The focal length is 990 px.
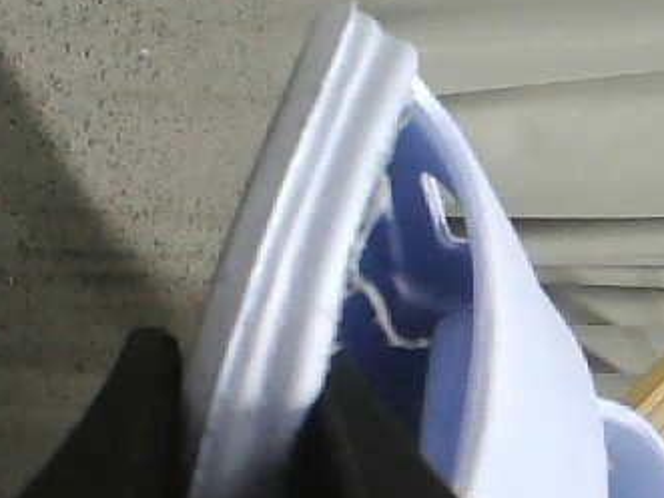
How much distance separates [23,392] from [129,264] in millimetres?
71

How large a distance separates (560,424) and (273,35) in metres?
0.36

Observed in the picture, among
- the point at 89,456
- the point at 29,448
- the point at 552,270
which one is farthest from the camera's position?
the point at 552,270

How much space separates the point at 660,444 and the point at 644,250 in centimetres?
90.5

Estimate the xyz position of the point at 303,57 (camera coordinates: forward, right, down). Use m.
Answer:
(0.106, -0.003, -0.021)

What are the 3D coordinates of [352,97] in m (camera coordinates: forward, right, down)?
(0.105, 0.002, -0.016)

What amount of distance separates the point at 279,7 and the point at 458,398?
15.18 inches

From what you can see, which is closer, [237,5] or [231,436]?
[231,436]

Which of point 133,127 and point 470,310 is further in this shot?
point 133,127

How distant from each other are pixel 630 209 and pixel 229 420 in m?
0.94

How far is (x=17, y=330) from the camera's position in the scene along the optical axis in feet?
0.81

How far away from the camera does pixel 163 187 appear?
0.34m

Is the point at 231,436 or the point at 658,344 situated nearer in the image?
the point at 231,436

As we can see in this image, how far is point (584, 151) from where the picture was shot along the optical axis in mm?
892

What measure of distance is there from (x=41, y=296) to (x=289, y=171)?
17.8 cm

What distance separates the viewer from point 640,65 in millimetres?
780

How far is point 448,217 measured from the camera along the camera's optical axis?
0.487 ft

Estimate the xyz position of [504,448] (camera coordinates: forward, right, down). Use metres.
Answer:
(0.126, 0.020, 0.024)

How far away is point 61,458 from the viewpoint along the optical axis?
8.5 cm

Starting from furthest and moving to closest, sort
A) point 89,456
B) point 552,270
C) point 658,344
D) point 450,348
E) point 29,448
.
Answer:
point 658,344, point 552,270, point 29,448, point 450,348, point 89,456

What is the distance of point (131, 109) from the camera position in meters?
0.31

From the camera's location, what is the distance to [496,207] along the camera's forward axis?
0.477 feet

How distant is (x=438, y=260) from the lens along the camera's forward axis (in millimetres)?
150
